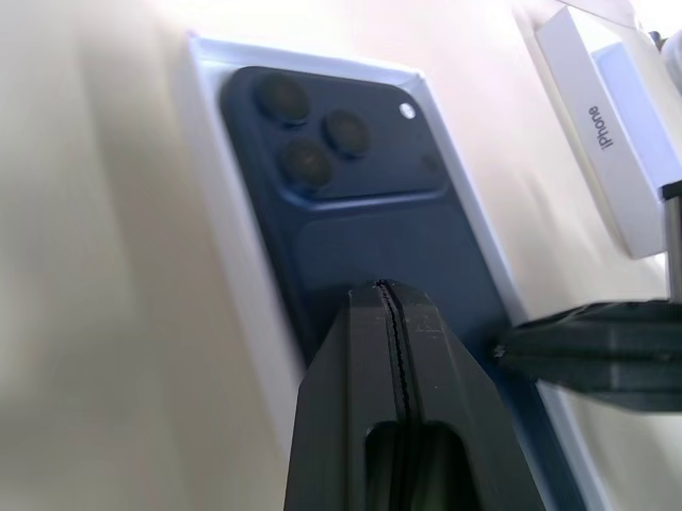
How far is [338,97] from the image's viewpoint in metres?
0.132

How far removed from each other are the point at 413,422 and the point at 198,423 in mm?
56

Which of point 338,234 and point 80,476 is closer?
point 80,476

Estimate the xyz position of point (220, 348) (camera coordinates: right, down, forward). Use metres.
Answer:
(-0.028, 0.021, 0.098)

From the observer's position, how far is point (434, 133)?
148 millimetres

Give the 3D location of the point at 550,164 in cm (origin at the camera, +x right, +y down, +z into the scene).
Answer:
(12.8, -5.7, 25.2)

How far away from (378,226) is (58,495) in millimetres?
95

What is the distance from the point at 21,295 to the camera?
0.085 meters

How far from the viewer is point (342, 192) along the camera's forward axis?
118mm

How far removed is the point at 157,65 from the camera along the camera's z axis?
11.6cm

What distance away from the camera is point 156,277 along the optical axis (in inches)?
3.87

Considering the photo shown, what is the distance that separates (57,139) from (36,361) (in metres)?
0.052

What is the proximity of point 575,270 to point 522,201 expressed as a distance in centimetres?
5.0

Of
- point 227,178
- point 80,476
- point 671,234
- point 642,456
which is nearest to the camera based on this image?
point 80,476

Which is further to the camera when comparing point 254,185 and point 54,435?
point 254,185

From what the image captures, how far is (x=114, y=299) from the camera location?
9.3cm

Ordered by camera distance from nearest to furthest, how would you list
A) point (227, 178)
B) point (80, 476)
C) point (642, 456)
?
point (80, 476)
point (227, 178)
point (642, 456)

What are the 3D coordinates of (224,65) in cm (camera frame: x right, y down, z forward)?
(-3.3, -5.5, 11.8)

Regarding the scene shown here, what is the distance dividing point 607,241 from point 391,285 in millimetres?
232

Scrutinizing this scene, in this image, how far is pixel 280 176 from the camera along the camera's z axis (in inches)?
4.26

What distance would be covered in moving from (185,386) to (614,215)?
0.956 ft

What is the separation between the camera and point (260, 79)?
114mm

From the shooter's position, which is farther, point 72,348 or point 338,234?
point 338,234
